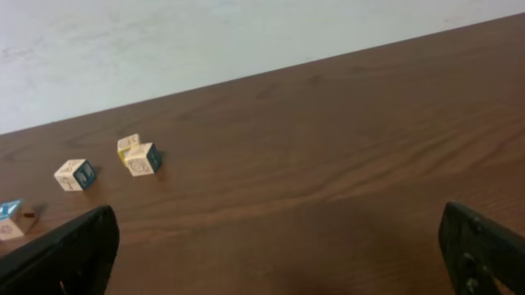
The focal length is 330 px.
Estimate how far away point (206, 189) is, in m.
0.370
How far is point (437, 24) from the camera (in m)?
0.607
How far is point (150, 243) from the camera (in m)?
0.319
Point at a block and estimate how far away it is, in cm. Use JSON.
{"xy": [75, 176], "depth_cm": 40.8}
